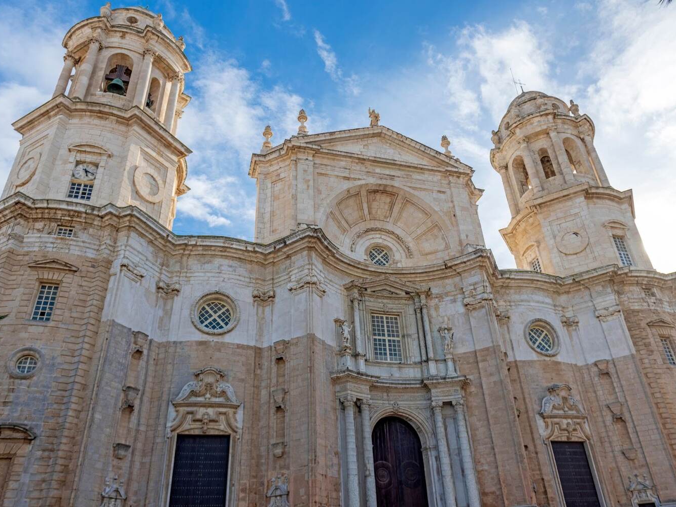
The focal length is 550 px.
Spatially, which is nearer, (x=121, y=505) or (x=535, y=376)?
(x=121, y=505)

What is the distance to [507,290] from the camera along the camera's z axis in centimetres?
2764

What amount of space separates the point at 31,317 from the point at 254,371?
26.8 feet

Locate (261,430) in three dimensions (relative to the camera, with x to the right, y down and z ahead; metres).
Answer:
(-2.87, 6.63, 20.70)

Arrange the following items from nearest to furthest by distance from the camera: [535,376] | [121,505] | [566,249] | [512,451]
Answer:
1. [121,505]
2. [512,451]
3. [535,376]
4. [566,249]

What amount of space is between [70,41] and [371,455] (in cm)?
2614

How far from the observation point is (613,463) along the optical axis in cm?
2379

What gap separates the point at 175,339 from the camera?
851 inches

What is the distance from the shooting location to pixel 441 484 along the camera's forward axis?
70.4 ft

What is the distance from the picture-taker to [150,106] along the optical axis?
29.5 m

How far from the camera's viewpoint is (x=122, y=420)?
1885 cm

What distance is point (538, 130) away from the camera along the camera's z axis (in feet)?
114

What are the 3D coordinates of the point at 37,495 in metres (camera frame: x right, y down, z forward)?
(-8.80, 7.09, 16.23)

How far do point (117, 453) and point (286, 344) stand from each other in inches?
278

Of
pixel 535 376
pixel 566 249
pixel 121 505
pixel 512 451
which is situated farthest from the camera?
pixel 566 249

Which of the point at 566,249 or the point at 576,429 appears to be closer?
the point at 576,429

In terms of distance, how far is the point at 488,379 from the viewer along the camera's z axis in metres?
23.3

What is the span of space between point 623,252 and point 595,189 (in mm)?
3914

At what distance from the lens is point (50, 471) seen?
1658cm

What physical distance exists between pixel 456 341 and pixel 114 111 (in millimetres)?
18745

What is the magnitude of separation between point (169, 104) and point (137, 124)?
4.17 meters

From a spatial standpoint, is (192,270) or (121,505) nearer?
(121,505)

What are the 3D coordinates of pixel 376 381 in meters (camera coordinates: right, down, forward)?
(1.58, 5.22, 22.53)
